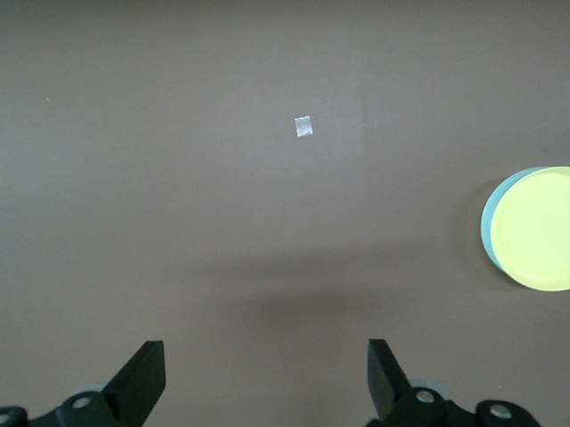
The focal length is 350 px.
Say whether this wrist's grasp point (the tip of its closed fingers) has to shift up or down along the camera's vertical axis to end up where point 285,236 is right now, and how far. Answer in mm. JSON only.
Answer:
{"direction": "up", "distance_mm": 32}

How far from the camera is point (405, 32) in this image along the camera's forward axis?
514 mm

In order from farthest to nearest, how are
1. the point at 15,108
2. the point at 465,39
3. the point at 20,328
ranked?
the point at 20,328
the point at 15,108
the point at 465,39

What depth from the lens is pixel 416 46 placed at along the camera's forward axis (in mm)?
515

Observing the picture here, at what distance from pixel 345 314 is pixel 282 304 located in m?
0.104

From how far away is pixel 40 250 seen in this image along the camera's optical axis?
1.926ft

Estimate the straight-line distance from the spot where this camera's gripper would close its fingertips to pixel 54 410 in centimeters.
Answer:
8.5

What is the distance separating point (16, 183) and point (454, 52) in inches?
28.96

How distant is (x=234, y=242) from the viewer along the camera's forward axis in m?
0.565

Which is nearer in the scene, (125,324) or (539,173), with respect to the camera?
(539,173)

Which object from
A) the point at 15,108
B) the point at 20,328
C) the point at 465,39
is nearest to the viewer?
the point at 465,39

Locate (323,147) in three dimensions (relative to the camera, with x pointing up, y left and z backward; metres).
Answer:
(0.110, -0.056, -0.540)

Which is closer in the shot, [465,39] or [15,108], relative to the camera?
[465,39]

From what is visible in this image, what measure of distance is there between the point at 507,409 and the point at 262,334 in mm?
516

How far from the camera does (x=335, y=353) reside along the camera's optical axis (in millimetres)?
574

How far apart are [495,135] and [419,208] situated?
158 millimetres

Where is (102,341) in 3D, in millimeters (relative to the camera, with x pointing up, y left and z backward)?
(-216, 323, -598)

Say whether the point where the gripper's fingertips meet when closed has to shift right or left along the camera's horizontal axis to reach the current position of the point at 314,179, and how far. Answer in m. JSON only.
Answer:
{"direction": "right", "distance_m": 0.053}

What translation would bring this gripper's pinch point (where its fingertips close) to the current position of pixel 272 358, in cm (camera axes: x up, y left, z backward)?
(-17.8, 1.6, -41.8)

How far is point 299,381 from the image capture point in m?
0.583

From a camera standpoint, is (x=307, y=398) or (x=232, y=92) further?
(x=307, y=398)

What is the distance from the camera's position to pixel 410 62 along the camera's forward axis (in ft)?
1.699

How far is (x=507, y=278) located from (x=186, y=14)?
653 mm

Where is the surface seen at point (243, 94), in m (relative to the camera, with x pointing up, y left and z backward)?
(0.192, 0.069, -0.538)

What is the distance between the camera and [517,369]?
0.558 metres

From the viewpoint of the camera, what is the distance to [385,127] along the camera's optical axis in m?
0.531

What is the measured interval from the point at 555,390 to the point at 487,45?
55.7cm
